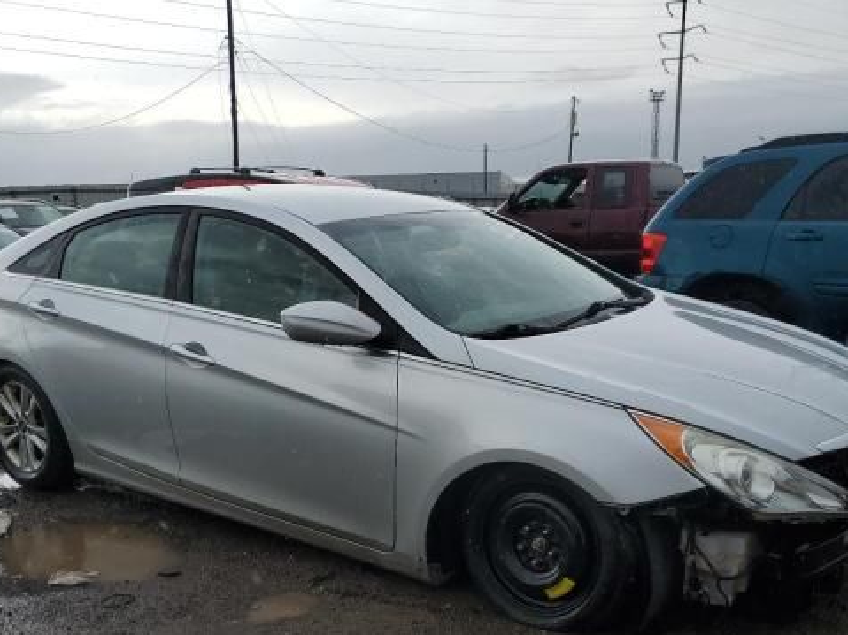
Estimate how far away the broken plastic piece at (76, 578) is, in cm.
426.6
